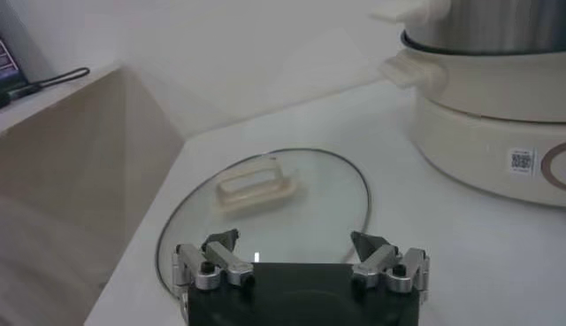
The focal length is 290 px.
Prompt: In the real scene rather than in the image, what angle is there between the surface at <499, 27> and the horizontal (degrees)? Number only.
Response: 89

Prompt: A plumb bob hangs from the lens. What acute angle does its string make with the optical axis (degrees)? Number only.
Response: 58

